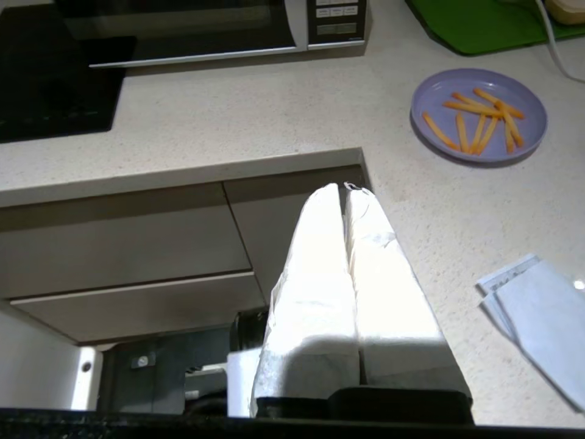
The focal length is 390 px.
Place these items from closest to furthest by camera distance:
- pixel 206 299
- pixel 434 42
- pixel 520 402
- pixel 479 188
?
pixel 520 402
pixel 479 188
pixel 434 42
pixel 206 299

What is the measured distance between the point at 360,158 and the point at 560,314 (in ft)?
1.074

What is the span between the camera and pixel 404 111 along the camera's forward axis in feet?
2.011

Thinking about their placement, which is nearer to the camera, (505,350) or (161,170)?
(505,350)

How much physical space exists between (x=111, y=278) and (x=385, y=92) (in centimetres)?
67.9

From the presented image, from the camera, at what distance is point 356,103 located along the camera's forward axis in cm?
63.3

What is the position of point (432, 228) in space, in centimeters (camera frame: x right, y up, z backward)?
(18.0, -1.2, -49.9)

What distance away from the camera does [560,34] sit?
2.269 feet

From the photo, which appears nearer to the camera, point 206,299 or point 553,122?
point 553,122

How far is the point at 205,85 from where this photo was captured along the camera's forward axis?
69.3cm

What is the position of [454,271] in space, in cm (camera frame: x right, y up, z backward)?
(19.6, -6.2, -46.7)

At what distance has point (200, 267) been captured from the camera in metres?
0.859

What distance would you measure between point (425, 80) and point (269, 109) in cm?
25.4

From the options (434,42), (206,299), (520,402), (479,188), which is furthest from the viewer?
(206,299)

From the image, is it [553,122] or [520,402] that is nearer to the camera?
[520,402]

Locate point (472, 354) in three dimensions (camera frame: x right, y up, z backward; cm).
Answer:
(19.1, -14.3, -40.9)

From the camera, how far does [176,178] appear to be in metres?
0.605

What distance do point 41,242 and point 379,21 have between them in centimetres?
75.8

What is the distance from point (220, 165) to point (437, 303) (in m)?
0.357

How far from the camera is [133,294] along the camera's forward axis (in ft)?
3.088

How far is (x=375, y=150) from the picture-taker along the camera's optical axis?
575mm

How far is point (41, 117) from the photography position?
2.256 feet

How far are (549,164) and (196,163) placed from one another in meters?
0.508
